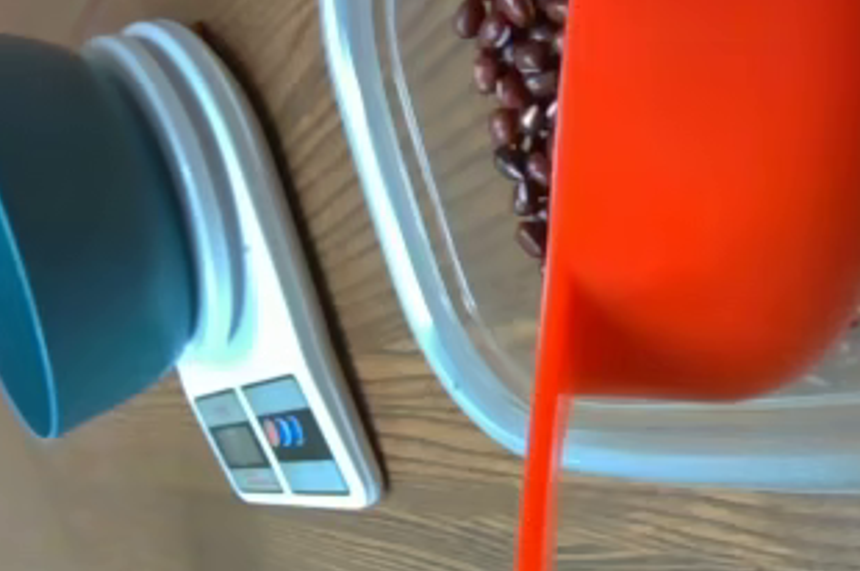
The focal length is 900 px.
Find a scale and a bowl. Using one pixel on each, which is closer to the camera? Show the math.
Scale: at (259, 367), depth ≈ 38.7 cm
Bowl: at (43, 173), depth ≈ 30.1 cm
Compare the depths: 30.1 < 38.7
Answer: bowl
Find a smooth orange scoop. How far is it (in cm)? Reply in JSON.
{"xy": [753, 12], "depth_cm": 8.4}
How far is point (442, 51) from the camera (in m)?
0.264
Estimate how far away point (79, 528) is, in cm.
100.2
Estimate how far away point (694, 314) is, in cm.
9.2
